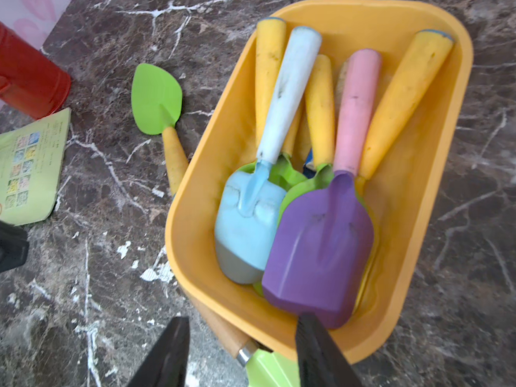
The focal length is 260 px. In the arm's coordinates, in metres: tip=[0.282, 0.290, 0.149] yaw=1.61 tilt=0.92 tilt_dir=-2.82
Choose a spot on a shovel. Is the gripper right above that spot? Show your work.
Shovel: at (252, 197)
Going straight down, the gripper lands at: (288, 318)
Offset right in the image ≈ -0.023 m
Offset up in the image ≈ 0.084 m
Image right, in the arm's axes = (cos(yaw), sin(yaw)) = (cos(1.61), sin(1.61)) = (-0.039, 0.999)
Image up, in the arm's axes = (-sin(yaw), cos(yaw)) = (-0.999, -0.039)
Move = offset right * image right + offset up * image up = -0.023 * (-0.039, 0.999) + 0.084 * (-0.999, -0.039) = (-0.083, -0.026) m
Goal = tip + move = (0.282, 0.290) + (-0.083, -0.026) = (0.199, 0.264) m
Distance to move = sqrt((-0.083)^2 + (-0.026)^2) = 0.087 m
Lined up (within 0.02 m)? 0.087 >= 0.02, so no
